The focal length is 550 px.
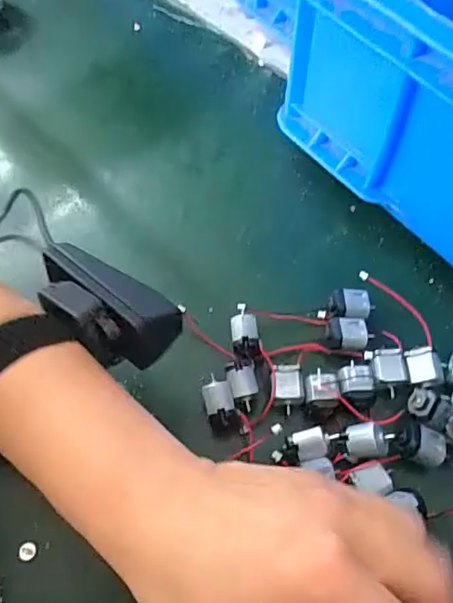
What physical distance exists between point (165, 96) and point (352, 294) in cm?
23.5

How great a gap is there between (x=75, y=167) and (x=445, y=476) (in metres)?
0.329

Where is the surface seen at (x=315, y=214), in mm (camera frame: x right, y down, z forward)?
(63, -60, 389)

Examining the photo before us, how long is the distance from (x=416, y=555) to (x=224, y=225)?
0.258 metres

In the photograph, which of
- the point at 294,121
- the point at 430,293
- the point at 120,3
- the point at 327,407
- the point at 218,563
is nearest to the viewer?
the point at 218,563

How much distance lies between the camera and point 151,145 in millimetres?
422

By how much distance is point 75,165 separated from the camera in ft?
1.378

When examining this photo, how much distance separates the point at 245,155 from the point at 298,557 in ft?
1.034

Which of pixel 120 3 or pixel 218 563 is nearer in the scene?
pixel 218 563

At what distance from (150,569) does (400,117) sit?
26.4 cm

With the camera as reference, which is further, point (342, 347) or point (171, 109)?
point (171, 109)

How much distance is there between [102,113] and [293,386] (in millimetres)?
272

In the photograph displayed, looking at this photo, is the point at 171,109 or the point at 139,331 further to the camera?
the point at 171,109

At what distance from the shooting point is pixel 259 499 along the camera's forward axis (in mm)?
183

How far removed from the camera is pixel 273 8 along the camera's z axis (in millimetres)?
471

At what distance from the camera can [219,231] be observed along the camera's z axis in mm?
383

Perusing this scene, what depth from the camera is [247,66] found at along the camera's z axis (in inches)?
17.88

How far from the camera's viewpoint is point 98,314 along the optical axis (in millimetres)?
242

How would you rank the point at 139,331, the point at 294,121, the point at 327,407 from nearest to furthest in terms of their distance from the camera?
the point at 139,331 → the point at 327,407 → the point at 294,121

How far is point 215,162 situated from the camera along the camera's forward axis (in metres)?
0.412

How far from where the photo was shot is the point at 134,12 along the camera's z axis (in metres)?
0.514

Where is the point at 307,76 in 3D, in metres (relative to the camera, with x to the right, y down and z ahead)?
(0.052, -0.142, 0.359)

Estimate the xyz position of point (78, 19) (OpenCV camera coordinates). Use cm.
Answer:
(-13.2, -25.1, 51.7)
